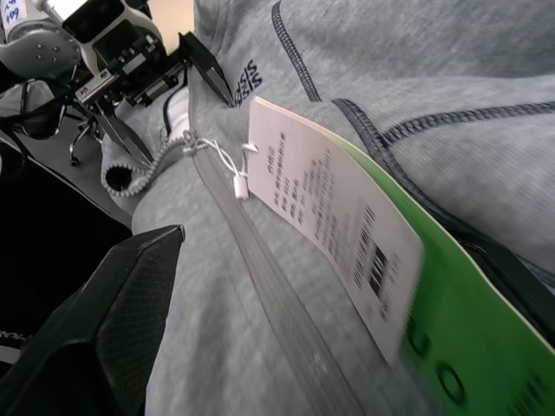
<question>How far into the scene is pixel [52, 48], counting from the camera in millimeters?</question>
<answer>309</answer>
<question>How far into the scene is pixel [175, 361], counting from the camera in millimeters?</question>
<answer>128</answer>
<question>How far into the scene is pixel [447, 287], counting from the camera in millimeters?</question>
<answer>69</answer>
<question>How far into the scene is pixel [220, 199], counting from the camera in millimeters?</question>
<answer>180</answer>
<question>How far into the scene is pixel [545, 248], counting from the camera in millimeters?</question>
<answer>77</answer>
